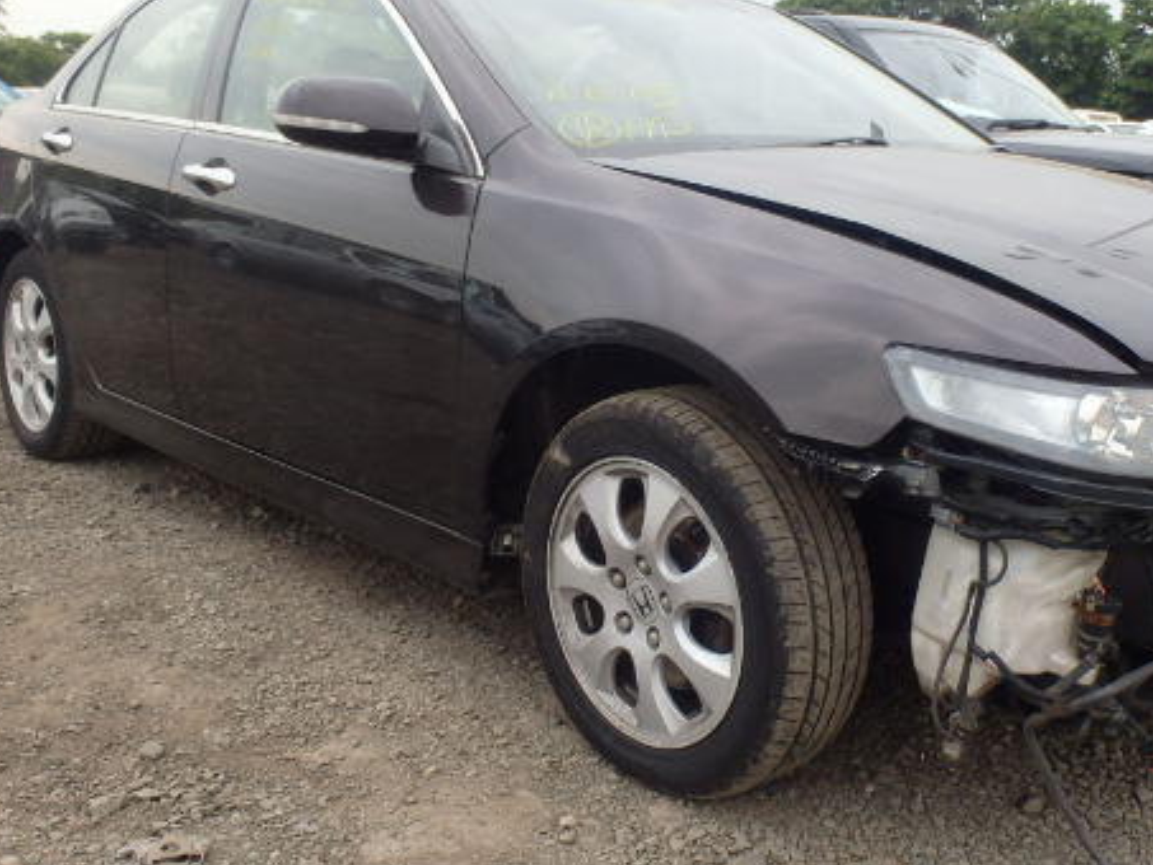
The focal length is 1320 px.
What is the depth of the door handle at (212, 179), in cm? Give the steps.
Edge pixels: (185, 180), (235, 173)
True span ~ 10.9 cm
Span in the image = sqrt((235 - 185)**2 + (180 - 173)**2) = 50 px
Distance = focal length * true span / span in the image = 1320 * 10.9 / 50 = 287.8 cm
